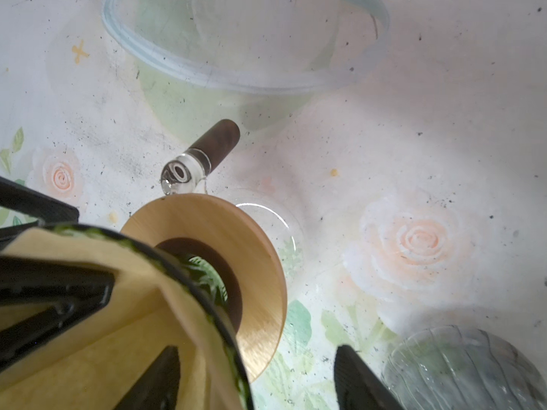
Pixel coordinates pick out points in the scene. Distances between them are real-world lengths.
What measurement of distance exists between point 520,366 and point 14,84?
54.6 centimetres

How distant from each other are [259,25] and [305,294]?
0.757 feet

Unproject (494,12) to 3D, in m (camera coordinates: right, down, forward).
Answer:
(0.155, -0.128, 0.197)

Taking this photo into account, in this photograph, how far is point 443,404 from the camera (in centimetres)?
16.5

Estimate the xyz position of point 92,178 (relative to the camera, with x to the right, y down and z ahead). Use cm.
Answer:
(-20.8, -2.8, 27.9)

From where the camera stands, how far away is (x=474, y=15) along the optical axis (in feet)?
0.654

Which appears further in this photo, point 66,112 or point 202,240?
point 66,112

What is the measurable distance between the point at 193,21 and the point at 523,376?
0.363 meters

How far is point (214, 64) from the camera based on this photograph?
0.790 ft

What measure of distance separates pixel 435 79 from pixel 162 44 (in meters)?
0.245

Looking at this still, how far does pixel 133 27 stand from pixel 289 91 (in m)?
0.175

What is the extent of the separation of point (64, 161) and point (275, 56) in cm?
26.4

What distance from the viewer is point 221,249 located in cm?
12.0

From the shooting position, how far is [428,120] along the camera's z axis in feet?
0.687

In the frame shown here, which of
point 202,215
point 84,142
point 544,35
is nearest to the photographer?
point 202,215

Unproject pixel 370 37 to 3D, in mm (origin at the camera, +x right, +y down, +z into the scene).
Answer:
(76, -125, 214)

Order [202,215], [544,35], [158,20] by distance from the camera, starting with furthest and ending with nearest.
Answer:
[158,20] > [544,35] > [202,215]

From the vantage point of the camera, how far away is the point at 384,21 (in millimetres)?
211

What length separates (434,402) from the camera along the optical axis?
6.66 inches

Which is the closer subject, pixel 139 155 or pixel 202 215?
pixel 202 215

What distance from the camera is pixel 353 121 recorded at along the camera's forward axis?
0.722 ft

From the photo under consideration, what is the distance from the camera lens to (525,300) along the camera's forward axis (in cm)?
20.5

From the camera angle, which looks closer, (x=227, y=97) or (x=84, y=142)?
(x=227, y=97)
